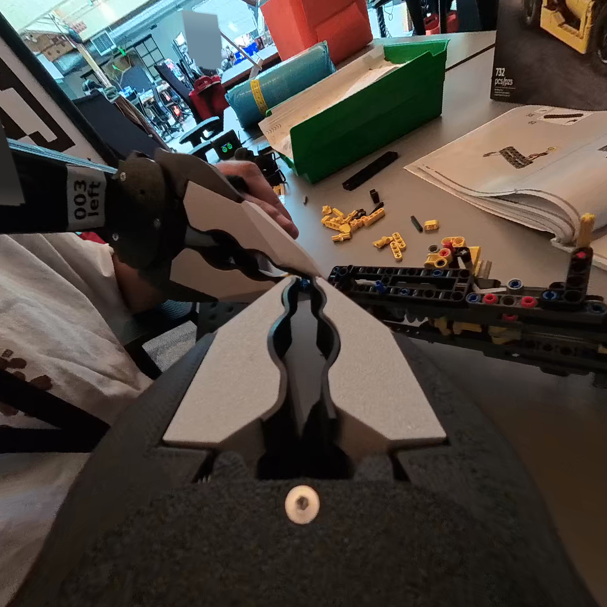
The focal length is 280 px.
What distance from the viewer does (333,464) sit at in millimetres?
203

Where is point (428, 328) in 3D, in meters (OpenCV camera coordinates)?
(0.090, 0.018, 0.202)

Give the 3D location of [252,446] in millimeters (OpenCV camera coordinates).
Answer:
(-12, 34, 68)

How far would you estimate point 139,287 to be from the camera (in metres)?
0.397

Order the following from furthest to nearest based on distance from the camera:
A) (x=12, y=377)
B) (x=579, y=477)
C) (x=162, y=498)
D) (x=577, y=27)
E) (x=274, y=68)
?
(x=274, y=68)
(x=577, y=27)
(x=12, y=377)
(x=579, y=477)
(x=162, y=498)

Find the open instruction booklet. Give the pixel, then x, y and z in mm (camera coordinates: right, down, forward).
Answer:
(537,175), at (241, -131, 292)

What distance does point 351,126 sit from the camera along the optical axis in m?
0.478

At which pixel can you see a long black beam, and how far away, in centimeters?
(370,170), 46.7 centimeters

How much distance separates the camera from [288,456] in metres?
0.203

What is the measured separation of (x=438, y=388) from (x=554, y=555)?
1.40 inches

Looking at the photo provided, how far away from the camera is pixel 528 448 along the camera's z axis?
168mm

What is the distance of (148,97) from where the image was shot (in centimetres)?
509.8

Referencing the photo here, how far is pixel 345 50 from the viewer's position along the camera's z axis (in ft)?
3.811

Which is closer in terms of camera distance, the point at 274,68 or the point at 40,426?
the point at 40,426

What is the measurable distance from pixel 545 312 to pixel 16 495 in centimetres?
33.4

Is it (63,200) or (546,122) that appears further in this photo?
(546,122)

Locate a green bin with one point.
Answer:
(364,131)

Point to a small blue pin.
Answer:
(304, 284)

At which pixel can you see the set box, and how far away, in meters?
[573,43], 0.334 meters

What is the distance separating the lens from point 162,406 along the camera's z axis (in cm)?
7.2

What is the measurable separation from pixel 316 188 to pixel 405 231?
0.232 metres

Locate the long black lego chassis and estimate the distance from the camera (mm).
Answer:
[427,289], 177 mm

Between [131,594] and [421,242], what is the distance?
343mm
